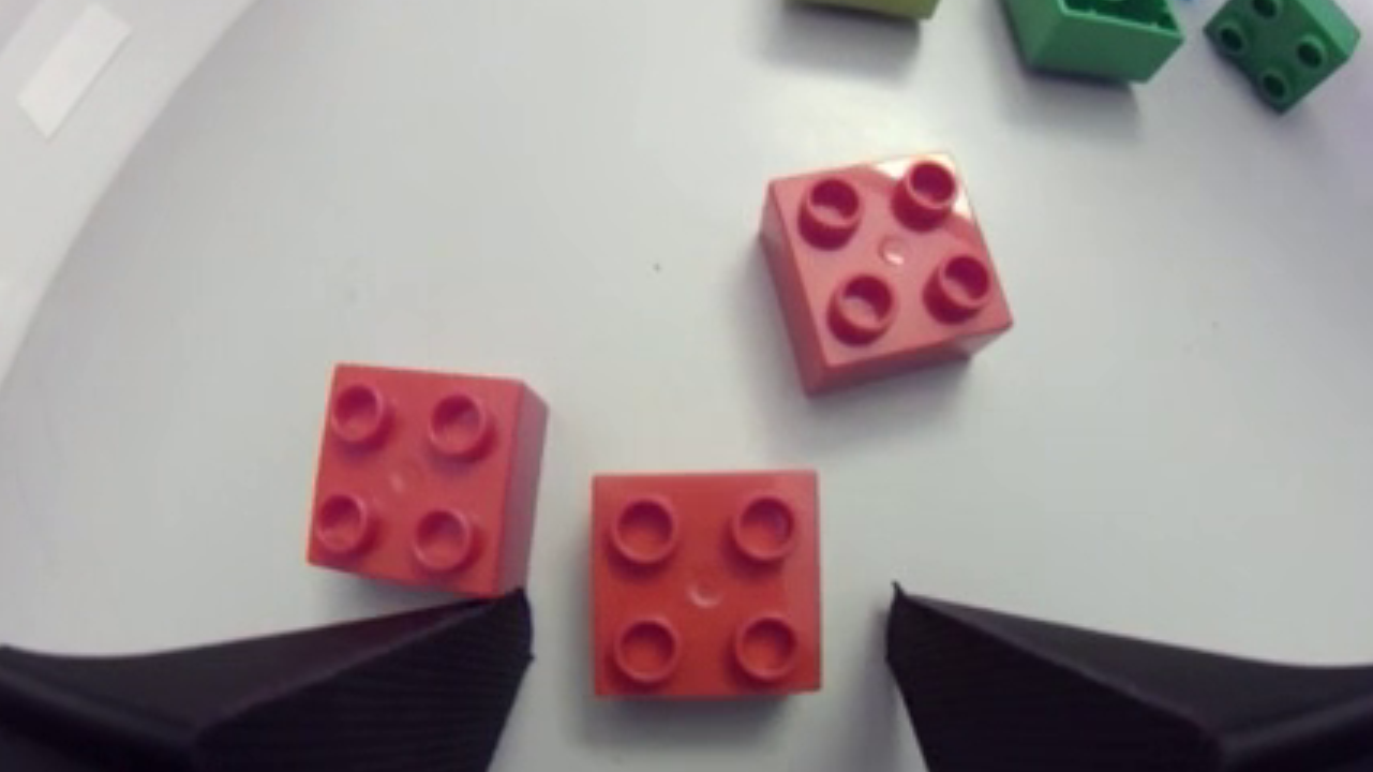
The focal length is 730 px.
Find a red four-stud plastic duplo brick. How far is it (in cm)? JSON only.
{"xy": [705, 535], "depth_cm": 10.0}
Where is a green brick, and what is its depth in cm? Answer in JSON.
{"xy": [1091, 14], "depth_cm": 11.1}
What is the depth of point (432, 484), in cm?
10.1
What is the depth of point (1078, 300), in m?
0.124
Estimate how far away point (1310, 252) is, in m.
0.128
